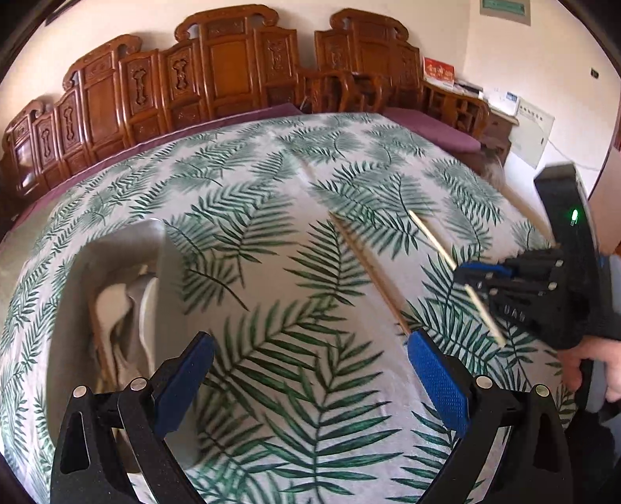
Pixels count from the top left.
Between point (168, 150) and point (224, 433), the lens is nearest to point (224, 433).
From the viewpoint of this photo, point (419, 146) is 18.1 inches away.
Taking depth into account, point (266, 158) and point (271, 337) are 12.0 inches apart.
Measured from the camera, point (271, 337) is 6.8 inches away.
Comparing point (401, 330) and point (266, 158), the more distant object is point (266, 158).
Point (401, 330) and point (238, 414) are 5.5 inches apart.
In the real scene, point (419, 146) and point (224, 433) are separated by 22.6 inches, point to point.
